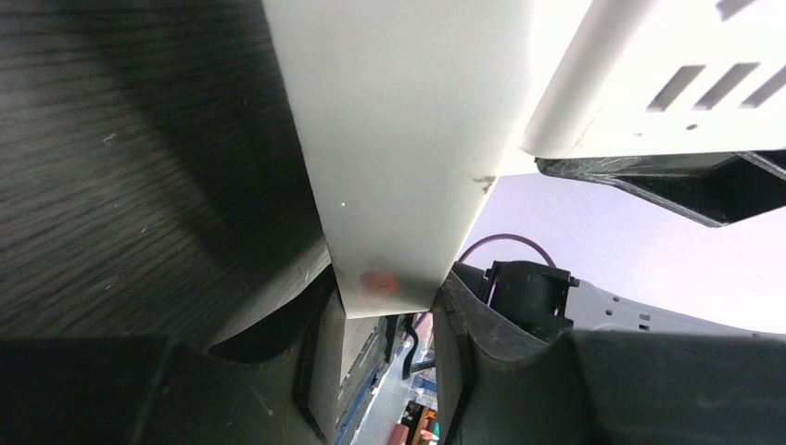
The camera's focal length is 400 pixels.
Q: How far does the long white socket strip at x=399, y=139 sit to either side of the jaws (millimetres)? Roughly is fine.
A: right: 3 millimeters
Q: Distance of the long white socket strip at x=399, y=139 from the lens?
[A] 63 millimeters
[B] 136 millimeters
[C] 13 millimeters
[D] 29 millimeters
A: A
